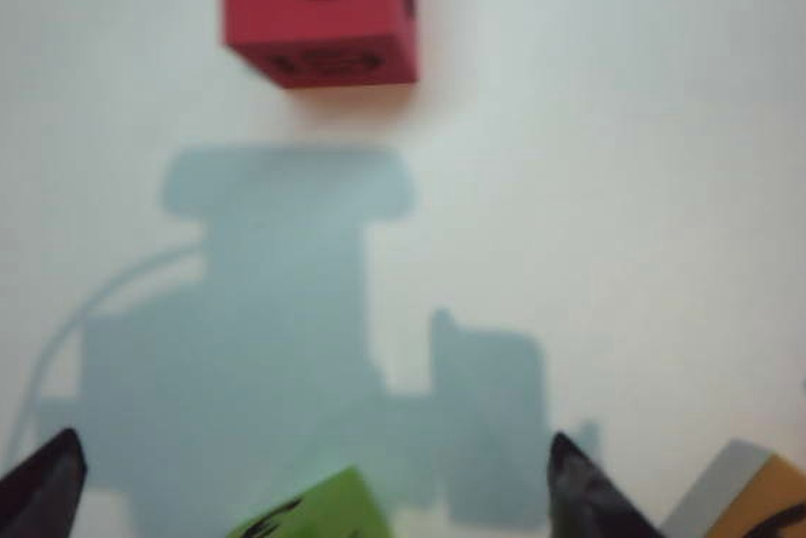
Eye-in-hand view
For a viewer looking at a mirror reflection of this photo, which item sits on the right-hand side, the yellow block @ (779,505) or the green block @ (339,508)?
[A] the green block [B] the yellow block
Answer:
A
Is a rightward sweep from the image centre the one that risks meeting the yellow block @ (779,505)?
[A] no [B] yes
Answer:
B
